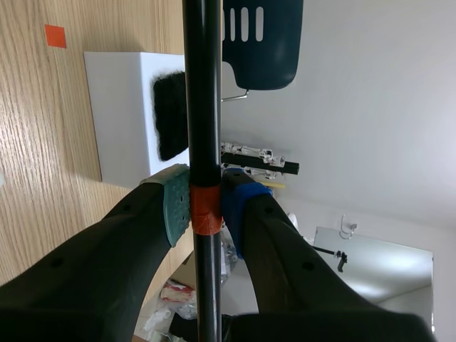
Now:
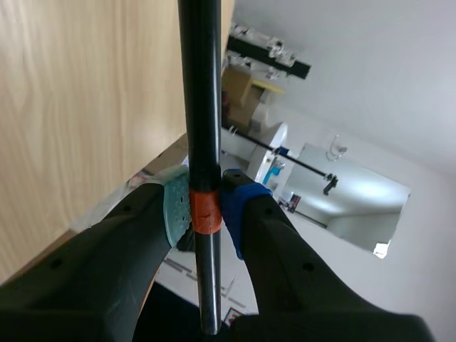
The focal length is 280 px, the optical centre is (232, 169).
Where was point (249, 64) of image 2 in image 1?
[249, 171]
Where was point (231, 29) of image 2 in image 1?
[229, 148]
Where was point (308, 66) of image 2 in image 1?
[297, 164]
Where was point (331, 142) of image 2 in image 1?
[340, 222]
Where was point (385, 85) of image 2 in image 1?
[365, 165]
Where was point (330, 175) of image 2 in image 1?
[339, 252]
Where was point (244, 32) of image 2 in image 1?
[240, 149]
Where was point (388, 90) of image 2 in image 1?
[370, 169]
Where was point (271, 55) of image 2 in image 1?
[265, 162]
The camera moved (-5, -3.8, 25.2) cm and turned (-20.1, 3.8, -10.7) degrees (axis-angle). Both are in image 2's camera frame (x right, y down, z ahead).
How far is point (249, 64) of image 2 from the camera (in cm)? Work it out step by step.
Same point in image 1: (249, 171)
Lens distortion: small
Without the rotation = (249, 171) rotated by (20.1, -3.8, 10.7) degrees = (240, 71)
Parallax in x = 240 - 249 = -9 px, too small to triangulate
Estimated depth ≈ 181.1 cm
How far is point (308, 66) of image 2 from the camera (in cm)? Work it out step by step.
Same point in image 1: (297, 164)
Lens distortion: small
Without the rotation = (297, 164) rotated by (20.1, -3.8, 10.7) degrees = (290, 74)
Parallax in x = 290 - 308 = -18 px
Pixels from centre = 290 - 232 = 58 px
Depth = (focal length × move right - pixels from centre × move ahead) / parallax = (280 × (-5) - 58 × 25.2) / (-18) = (-1400 - 1461.6) / (-18) = -2861.6 / (-18) = 159.0 cm
